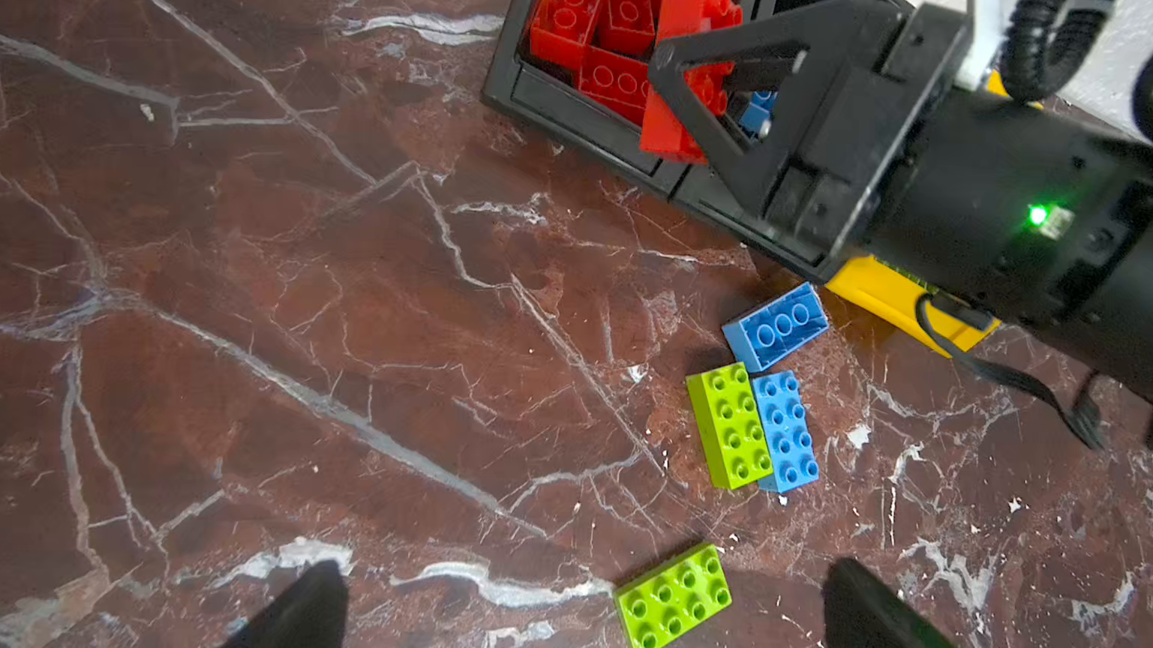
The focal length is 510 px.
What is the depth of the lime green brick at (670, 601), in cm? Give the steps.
True span ≈ 6.2 cm
Endpoints: (625, 627), (722, 573)
Apparent span = sqrt((722 - 625)^2 + (627 - 573)^2) = 111 px
Depth = focal length * true span / apparent span = 510 * 6.2 / 111 = 28.5 cm
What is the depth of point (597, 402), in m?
0.29
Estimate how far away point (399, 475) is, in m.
0.25
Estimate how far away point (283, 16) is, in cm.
27.5
